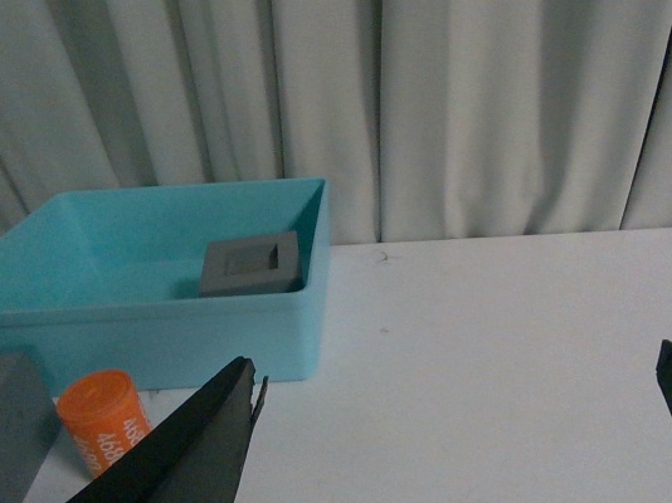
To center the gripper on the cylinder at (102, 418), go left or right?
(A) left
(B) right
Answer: A
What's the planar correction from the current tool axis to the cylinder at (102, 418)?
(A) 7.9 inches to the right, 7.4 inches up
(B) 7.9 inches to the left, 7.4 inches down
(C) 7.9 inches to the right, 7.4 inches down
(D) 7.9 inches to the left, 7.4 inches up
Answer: B
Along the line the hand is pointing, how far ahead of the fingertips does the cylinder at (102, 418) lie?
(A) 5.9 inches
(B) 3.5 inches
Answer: A
